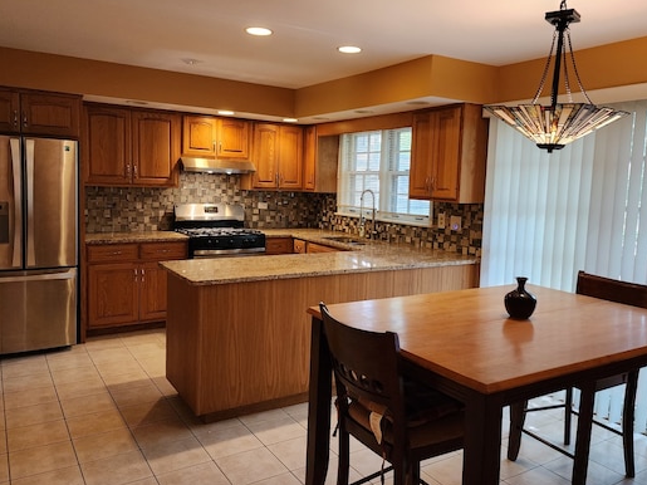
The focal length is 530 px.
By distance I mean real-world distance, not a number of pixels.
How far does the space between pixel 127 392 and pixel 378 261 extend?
6.25 feet

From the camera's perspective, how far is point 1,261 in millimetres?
3959

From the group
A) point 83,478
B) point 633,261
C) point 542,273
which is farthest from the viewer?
point 542,273

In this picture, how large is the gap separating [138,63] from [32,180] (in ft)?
3.93

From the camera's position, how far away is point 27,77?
3929 mm

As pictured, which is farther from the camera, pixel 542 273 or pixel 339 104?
pixel 339 104

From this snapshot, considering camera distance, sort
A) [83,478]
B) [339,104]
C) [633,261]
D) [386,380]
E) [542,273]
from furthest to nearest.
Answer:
[339,104], [542,273], [633,261], [83,478], [386,380]

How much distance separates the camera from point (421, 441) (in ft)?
6.08

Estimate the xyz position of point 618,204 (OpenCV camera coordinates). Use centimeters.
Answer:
(178, -23, 315)

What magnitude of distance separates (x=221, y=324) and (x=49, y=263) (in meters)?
1.84

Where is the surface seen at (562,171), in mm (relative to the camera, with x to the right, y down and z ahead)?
(1593, -474, 3490)

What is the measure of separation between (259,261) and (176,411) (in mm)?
1067

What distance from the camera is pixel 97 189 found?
511 centimetres

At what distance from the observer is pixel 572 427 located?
124 inches

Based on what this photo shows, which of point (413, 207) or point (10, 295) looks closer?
point (10, 295)

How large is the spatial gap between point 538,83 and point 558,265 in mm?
1238

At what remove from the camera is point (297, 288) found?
338 cm

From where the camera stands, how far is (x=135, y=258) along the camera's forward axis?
186 inches

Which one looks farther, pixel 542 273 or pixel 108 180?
pixel 108 180

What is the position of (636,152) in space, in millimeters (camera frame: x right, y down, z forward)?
(1833, -526, 3050)

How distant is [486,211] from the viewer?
401cm

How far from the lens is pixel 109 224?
17.0 feet

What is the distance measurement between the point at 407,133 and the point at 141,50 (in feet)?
7.77
